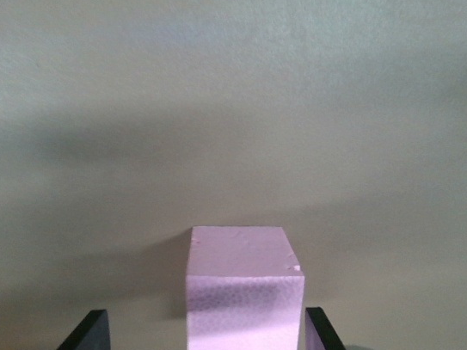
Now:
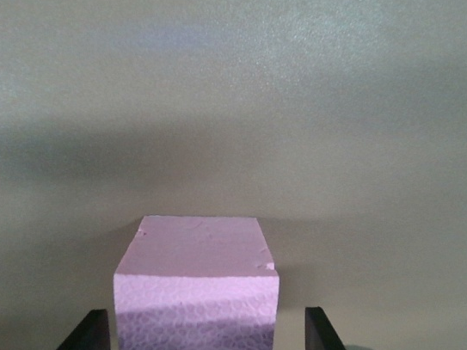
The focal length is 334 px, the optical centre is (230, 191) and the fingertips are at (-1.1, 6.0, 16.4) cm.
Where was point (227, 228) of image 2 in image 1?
[260, 236]
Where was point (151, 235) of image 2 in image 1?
[203, 243]
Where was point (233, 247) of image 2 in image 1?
[267, 252]
